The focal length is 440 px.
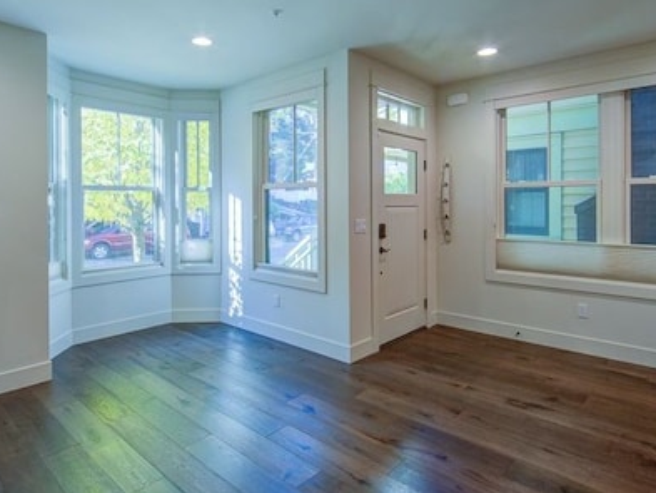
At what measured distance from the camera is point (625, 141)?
3860 millimetres

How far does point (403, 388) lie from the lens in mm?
3381

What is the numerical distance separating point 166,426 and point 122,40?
287 centimetres

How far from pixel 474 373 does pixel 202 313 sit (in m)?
2.94

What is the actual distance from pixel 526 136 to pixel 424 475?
342 cm

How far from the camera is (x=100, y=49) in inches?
138

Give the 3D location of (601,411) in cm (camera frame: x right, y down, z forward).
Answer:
(179, 107, 305)

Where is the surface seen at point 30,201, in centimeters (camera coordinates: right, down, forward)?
(-227, -35, 323)

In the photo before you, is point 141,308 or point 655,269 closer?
point 655,269

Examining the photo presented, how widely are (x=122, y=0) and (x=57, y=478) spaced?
2.77m

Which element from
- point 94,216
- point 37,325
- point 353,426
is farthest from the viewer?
point 94,216

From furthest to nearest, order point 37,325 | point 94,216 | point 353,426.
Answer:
point 94,216 → point 37,325 → point 353,426

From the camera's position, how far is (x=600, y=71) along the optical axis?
3826 mm

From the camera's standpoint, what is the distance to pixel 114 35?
322cm

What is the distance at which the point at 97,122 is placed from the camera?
4232 mm

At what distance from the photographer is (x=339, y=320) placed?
12.8 ft

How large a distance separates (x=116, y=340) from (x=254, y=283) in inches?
57.6

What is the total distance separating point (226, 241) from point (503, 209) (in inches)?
118

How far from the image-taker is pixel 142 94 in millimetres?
4502

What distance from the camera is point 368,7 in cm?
281

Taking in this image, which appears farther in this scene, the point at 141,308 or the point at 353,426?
the point at 141,308

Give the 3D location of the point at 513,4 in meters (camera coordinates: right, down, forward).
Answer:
(1.22, -1.61, 2.82)
